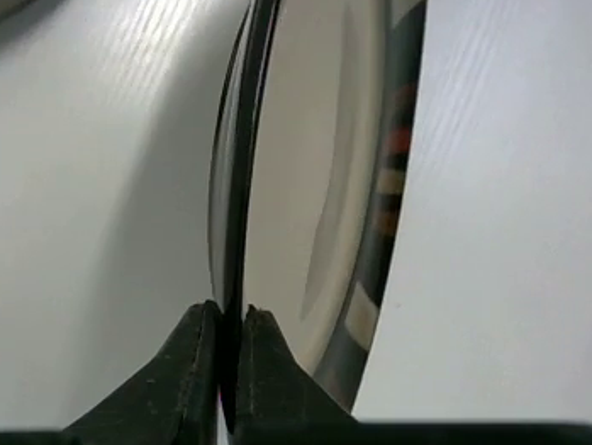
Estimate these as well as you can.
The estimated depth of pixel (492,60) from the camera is 13.0 in.
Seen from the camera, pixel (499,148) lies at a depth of 13.3 in.
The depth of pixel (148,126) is 11.5 in.
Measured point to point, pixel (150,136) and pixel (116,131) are 0.6 in apart.
